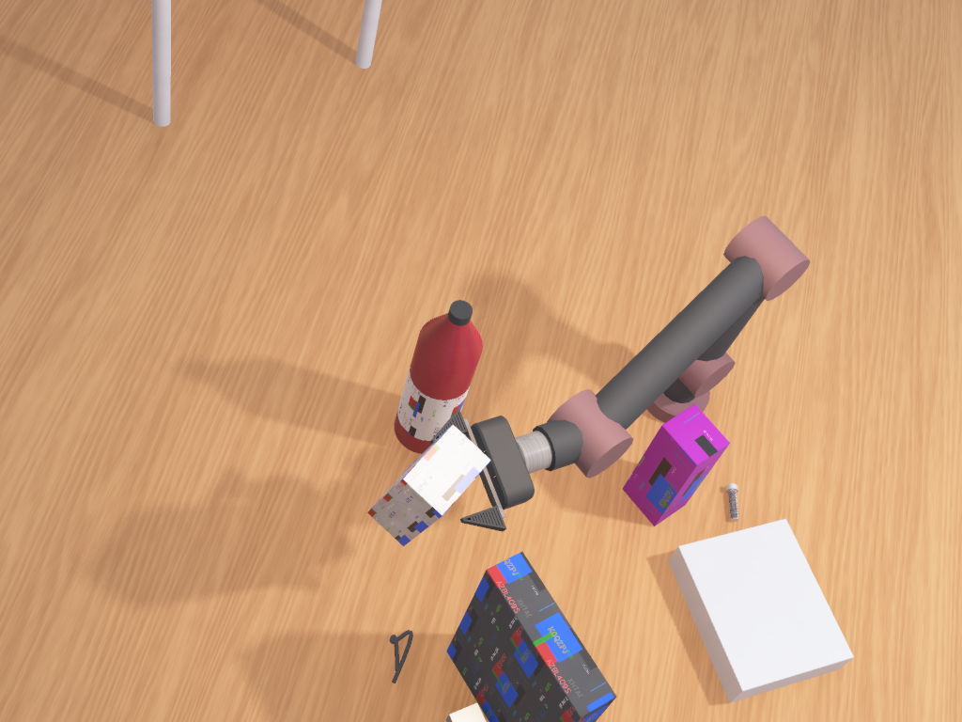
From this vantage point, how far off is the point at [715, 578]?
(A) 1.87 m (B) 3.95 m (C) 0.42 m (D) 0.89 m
(A) 1.87 m
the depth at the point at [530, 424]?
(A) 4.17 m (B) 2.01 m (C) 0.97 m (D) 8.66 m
(B) 2.01 m
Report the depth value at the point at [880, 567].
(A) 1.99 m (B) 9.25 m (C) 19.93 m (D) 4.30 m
(A) 1.99 m
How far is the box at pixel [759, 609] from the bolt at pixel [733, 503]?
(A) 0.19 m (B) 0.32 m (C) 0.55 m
(A) 0.19 m
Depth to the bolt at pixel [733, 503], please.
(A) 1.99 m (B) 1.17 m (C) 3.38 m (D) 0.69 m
(A) 1.99 m
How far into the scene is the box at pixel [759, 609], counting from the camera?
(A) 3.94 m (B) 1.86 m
(B) 1.86 m
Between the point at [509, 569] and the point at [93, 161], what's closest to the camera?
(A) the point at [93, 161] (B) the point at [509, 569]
(B) the point at [509, 569]
